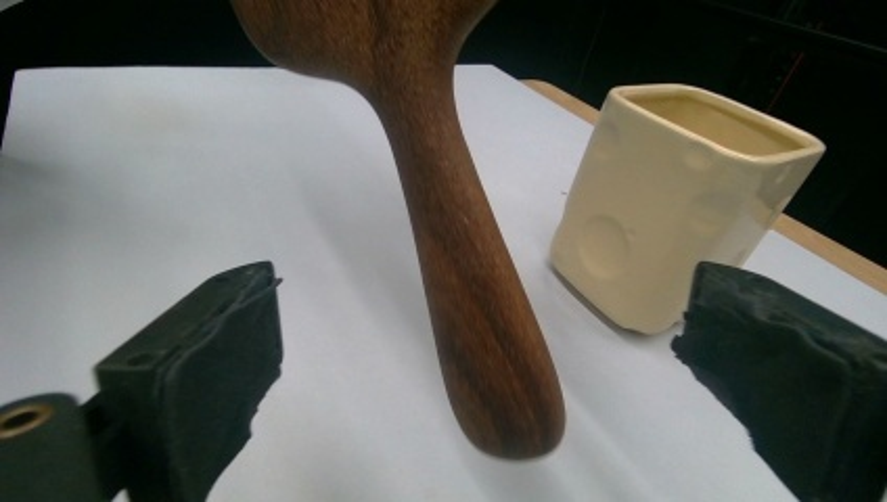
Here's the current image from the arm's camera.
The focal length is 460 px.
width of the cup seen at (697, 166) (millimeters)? Approximately 96 millimetres.
